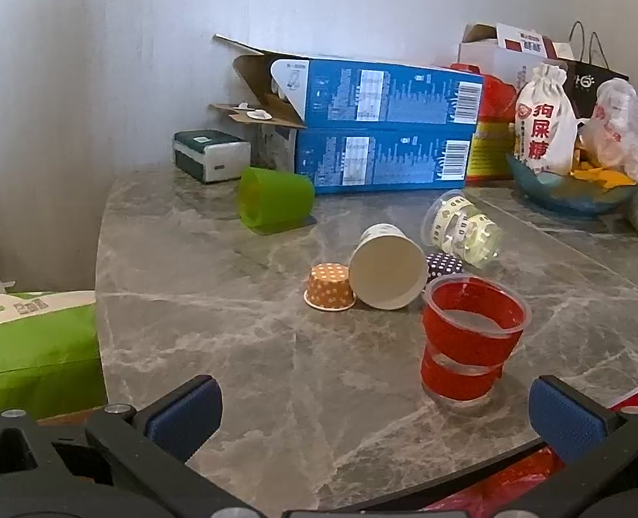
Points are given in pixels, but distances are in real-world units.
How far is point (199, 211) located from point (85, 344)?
0.245m

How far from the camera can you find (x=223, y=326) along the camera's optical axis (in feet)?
1.328

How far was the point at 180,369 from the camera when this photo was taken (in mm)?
349

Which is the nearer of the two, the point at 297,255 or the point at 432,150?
the point at 297,255

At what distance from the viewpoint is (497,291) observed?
33.4cm

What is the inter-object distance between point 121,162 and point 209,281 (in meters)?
0.491

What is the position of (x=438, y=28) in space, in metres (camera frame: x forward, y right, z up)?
(0.961, 0.257, 0.524)

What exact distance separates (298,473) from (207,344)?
5.92 inches

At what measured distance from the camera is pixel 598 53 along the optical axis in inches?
40.44

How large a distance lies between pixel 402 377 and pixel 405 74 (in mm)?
507

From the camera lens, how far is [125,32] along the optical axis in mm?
740

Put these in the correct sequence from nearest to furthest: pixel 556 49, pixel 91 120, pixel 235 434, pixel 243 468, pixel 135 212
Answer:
pixel 243 468 → pixel 235 434 → pixel 135 212 → pixel 91 120 → pixel 556 49

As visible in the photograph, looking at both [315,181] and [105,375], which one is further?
[315,181]

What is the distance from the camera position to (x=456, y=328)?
29.1cm

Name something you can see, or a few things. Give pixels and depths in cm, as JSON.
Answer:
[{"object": "white paper cup", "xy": [384, 265], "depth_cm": 42.7}, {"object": "orange liner", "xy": [331, 288], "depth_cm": 43.0}, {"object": "green cup", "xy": [276, 201], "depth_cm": 58.9}, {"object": "tabletop", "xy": [221, 329], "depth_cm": 40.2}]

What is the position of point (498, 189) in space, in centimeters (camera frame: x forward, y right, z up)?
(82.3, 32.6, 12.9)

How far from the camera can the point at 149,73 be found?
79.0 centimetres

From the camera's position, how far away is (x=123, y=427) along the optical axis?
85mm
